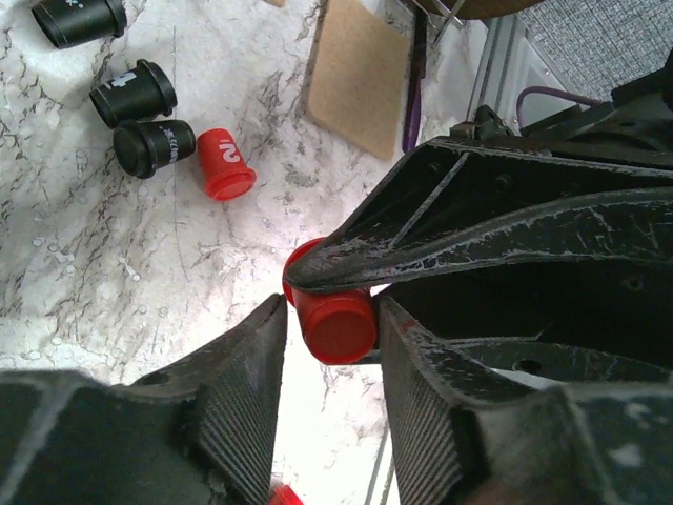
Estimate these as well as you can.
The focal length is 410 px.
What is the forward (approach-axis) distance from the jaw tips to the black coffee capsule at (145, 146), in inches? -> Estimated 4.8 inches.
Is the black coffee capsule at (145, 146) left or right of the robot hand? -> Left, that's it.
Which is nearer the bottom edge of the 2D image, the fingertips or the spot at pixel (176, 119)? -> The fingertips are nearer the bottom of the 2D image than the spot at pixel (176, 119).
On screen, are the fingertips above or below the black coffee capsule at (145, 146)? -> In the photo, the fingertips are below the black coffee capsule at (145, 146).
